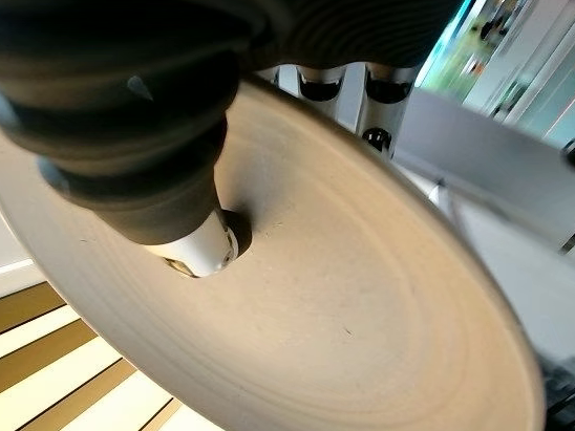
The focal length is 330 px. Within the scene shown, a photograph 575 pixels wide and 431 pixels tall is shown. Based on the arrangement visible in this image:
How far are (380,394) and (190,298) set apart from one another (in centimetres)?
10.8

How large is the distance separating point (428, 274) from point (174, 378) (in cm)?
17.7

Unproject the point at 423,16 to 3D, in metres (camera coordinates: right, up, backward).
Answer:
(0.028, 0.041, -0.075)

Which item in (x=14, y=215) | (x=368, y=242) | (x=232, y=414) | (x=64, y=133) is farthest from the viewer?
(x=232, y=414)

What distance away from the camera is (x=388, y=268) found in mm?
104

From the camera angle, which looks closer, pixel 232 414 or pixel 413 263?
pixel 413 263

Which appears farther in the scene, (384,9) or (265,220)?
(265,220)

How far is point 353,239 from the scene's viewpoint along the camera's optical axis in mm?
105

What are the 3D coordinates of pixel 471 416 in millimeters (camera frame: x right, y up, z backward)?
(66, -72, -118)

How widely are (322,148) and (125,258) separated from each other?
0.14 meters

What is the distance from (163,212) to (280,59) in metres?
0.04

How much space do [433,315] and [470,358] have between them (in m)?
0.02

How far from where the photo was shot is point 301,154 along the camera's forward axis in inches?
3.41

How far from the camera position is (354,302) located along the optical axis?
127 mm

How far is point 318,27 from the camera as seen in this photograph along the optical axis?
7.1 cm

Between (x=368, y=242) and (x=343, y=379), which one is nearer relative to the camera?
(x=368, y=242)

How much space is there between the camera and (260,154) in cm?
9.8

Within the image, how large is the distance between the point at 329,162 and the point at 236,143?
0.098ft

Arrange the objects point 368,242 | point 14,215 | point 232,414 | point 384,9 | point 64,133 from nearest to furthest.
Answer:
point 64,133
point 384,9
point 368,242
point 14,215
point 232,414

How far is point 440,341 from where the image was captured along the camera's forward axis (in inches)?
4.46

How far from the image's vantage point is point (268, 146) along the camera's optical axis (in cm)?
9.2

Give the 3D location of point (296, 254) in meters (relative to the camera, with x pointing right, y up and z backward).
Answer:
(0.003, -0.015, -0.126)

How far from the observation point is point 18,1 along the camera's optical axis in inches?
1.52
